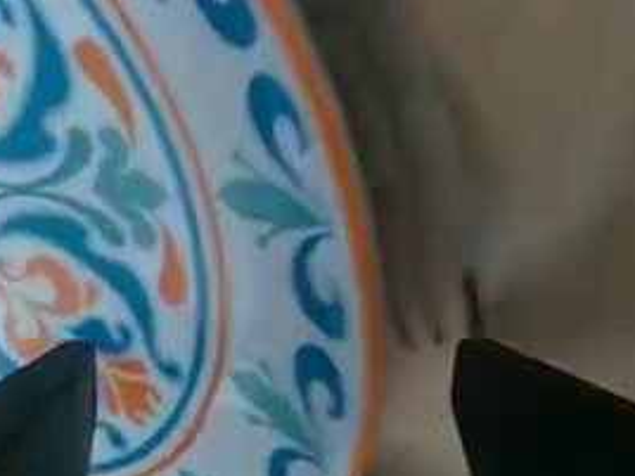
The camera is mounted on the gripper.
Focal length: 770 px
Compare pixel (x=3, y=256) with pixel (x=240, y=72): which one is closer to the camera? pixel (x=240, y=72)
Out of pixel (x=368, y=327) and pixel (x=162, y=389), which one is the farther away? pixel (x=162, y=389)
From the viewpoint of this shot, is pixel (x=72, y=86) under 150mm away? (yes/no) yes
What's the depth of pixel (x=238, y=148) in this frame? 103mm
In this picture, how far from the camera is pixel (x=328, y=72)? 103mm
